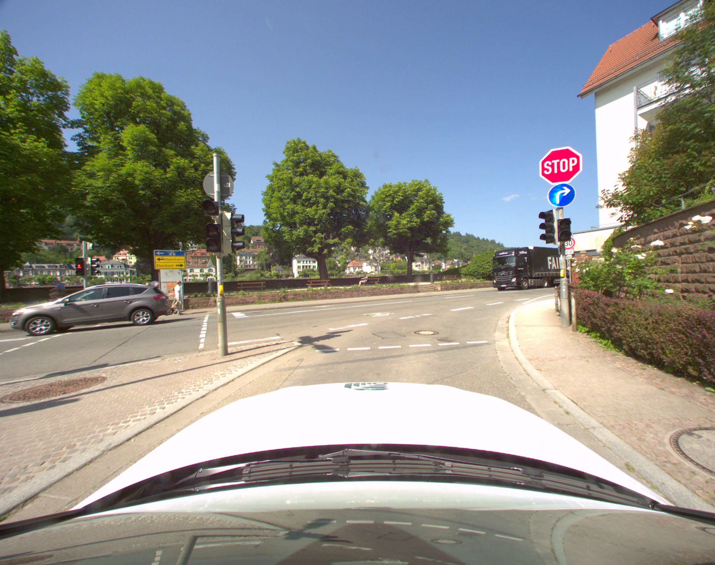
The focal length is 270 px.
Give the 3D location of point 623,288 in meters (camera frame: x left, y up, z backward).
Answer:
(-5.61, -0.17, -5.76)

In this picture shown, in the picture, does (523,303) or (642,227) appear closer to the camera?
(642,227)

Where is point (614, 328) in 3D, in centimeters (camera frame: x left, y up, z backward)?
(-427, -80, -453)

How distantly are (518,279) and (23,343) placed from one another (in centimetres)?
2870

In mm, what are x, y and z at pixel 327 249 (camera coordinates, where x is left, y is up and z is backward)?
(3741, 3314, -28447)

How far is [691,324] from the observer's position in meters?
3.06

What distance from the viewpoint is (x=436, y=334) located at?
23.7 ft

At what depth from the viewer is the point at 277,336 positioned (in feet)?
24.8

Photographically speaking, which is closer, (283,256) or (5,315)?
(5,315)

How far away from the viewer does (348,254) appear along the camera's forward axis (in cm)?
2581

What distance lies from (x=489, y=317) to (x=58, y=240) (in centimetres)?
2838

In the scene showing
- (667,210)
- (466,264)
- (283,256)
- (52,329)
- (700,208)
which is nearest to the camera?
(700,208)

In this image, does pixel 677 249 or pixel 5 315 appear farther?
pixel 5 315

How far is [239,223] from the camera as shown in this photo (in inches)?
223

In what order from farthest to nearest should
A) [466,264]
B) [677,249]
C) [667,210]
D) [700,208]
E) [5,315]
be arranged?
1. [466,264]
2. [5,315]
3. [667,210]
4. [677,249]
5. [700,208]

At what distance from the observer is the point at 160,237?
23.6 metres

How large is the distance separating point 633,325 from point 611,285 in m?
2.61

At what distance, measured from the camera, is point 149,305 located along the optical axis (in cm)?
1073

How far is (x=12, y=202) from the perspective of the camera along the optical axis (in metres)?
15.0

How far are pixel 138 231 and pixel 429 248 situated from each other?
94.9 feet

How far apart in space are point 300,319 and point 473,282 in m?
24.1

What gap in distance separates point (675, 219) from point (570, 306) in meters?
2.45

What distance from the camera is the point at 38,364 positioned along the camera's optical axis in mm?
5556
